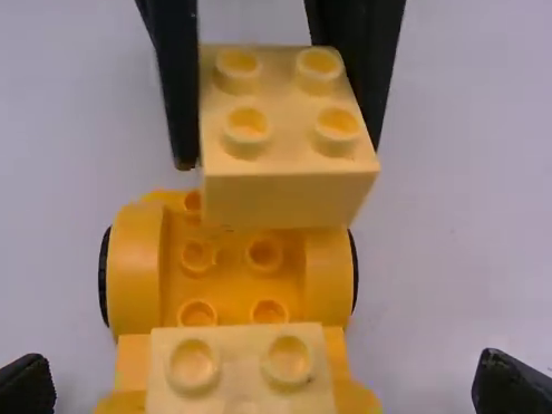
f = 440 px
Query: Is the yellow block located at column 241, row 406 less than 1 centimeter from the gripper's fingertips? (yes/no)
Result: No
